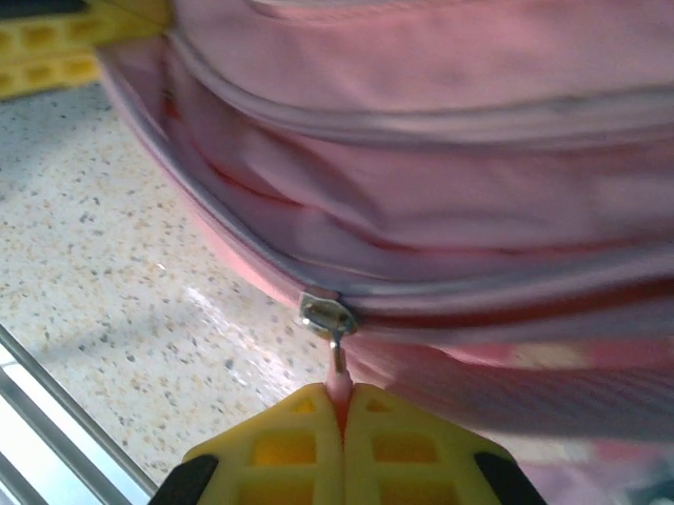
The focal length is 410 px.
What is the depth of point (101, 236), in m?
0.191
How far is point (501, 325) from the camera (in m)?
0.125
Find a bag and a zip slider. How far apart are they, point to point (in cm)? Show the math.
Bag: at (438, 176), depth ≈ 13.3 cm
Zip slider: at (326, 318), depth ≈ 11.7 cm
Gap in the image plane ≈ 5.6 cm
Depth gap = 13.3 - 11.7 = 1.6 cm
Total distance = sqrt(gap in the image plane^2 + depth gap^2) = sqrt(5.6^2 + 1.6^2) = 5.8 cm
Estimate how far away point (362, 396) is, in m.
0.084
